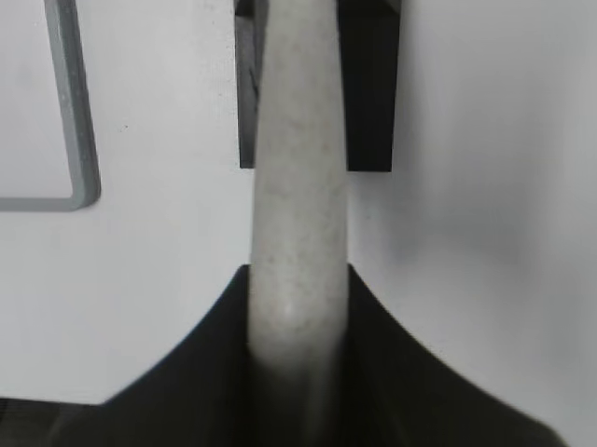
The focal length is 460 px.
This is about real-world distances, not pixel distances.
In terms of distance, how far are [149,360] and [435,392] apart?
255 millimetres

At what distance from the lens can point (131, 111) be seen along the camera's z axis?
0.784 ft

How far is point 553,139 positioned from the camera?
22.8cm

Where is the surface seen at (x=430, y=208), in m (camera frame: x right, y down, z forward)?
(0.069, 0.001, 0.243)

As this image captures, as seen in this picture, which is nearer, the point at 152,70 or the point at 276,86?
the point at 276,86

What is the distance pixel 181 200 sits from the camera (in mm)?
252

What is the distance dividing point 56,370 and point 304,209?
0.898 ft

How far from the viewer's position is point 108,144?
0.805 ft

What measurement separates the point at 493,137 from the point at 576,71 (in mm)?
46

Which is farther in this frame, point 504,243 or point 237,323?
point 504,243

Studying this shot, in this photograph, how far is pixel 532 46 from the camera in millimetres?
217

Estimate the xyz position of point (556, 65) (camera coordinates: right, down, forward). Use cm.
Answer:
(12.1, -6.7, 21.8)

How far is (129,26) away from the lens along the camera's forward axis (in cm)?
22.7

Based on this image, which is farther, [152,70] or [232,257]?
[232,257]

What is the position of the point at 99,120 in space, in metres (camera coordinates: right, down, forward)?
(-0.105, -0.045, 0.242)

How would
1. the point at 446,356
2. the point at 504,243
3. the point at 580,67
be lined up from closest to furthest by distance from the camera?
the point at 580,67, the point at 504,243, the point at 446,356

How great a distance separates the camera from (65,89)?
232 millimetres

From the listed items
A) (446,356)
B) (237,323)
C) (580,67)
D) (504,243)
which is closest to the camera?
(237,323)

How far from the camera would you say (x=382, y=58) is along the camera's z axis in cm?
21.9

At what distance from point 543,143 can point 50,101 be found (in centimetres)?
24.8

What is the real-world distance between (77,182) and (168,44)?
0.088 m

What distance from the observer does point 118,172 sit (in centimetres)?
24.9

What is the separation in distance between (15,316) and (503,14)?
317mm
